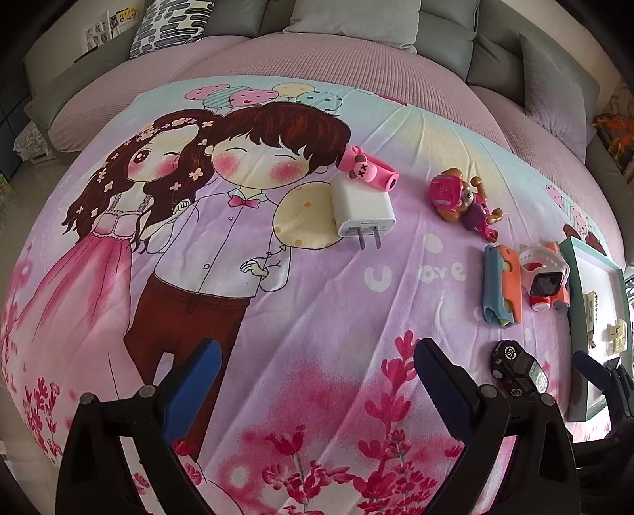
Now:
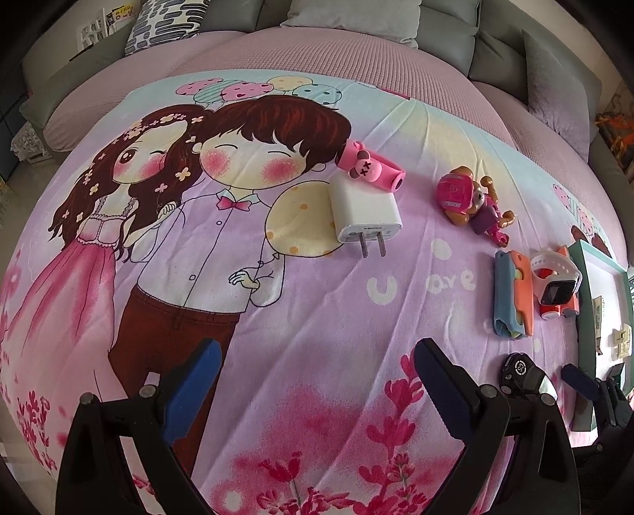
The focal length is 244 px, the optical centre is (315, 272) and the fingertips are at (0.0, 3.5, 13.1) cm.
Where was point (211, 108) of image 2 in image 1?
[220, 113]
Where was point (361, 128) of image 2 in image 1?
[359, 134]
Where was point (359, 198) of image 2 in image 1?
[357, 196]
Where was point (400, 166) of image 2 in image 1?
[394, 168]
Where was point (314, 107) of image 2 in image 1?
[317, 114]
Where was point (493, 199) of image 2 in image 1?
[482, 198]
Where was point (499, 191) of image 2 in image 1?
[491, 191]
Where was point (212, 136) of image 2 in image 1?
[222, 140]
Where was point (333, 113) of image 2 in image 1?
[334, 119]
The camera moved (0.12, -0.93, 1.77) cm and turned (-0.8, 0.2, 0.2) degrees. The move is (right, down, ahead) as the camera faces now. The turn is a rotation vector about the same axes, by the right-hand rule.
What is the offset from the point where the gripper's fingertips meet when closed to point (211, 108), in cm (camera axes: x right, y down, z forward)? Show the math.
In image 1: (220, 113)
Lens distortion: too large to triangulate
Estimated depth ≈ 19.9 cm
Right of the camera ≈ -11.2 cm
Down from the camera ≈ -17.6 cm
Offset = (right, down, depth) - fingertips = (-11.2, -17.6, 19.9) - (0.0, 3.5, 13.1) = (-11.2, -21.1, 6.8) cm
If I closed now, would that point be between the fingertips? no
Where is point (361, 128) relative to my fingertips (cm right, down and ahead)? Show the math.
In image 1: (359, 134)
Lens distortion: too large to triangulate
Estimated depth ≈ 20.4 cm
Right of the camera ≈ 4.4 cm
Down from the camera ≈ -14.0 cm
Offset = (right, down, depth) - fingertips = (4.4, -14.0, 20.4) - (0.0, 3.5, 13.1) = (4.4, -17.5, 7.3) cm
If I closed now, would that point be between the fingertips? no
